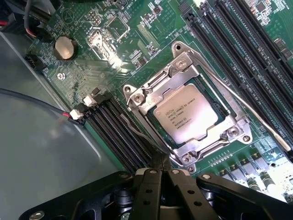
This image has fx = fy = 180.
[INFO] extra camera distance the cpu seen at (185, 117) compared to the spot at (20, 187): 0.040 m.
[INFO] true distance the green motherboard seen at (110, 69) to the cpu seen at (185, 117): 0.080 m.
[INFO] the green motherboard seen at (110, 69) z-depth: 0.165 m.
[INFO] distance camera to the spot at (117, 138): 0.178 m.
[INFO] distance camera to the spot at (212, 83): 0.144 m.
